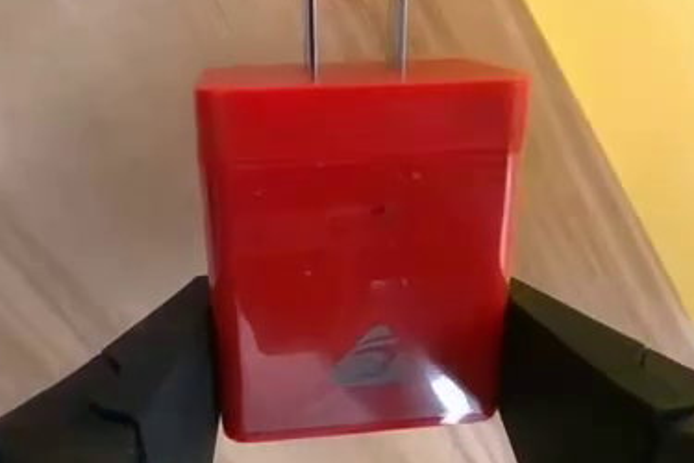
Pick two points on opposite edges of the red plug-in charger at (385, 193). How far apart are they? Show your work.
Real size ~ 4.2 cm
Edge pixels: (208, 203), (513, 187)
Size in the image = sqrt((513 - 208)**2 + (203 - 187)**2) = 305 px
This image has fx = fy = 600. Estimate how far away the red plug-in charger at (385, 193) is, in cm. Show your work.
Distance from the camera = focal length * real size / size in the image = 600 * 4.2 / 305 = 8.3 cm
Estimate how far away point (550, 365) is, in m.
0.080
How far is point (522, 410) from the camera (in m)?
0.088
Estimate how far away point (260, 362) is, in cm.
8.6
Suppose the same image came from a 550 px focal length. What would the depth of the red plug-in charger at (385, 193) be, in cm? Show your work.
Distance from the camera = focal length * real size / size in the image = 550 * 4.2 / 305 = 7.6 cm
